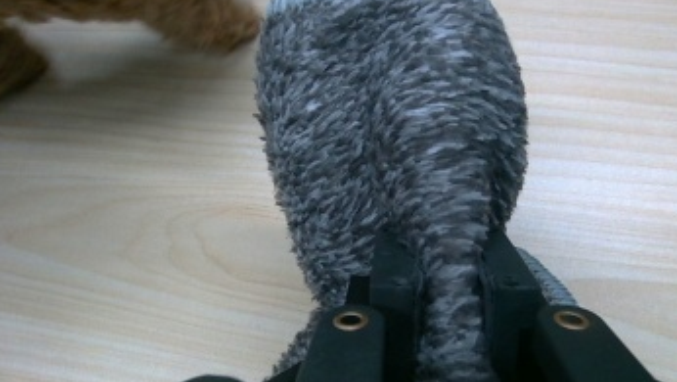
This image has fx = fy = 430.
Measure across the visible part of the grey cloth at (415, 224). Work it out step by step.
Actual size ≈ 5.3 cm
Opposite edges: (289, 225), (506, 224)
Size in the image = sqrt((506 - 289)^2 + (225 - 224)^2) = 217 px
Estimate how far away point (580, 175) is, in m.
0.183
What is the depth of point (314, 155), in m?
0.098
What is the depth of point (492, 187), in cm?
9.1
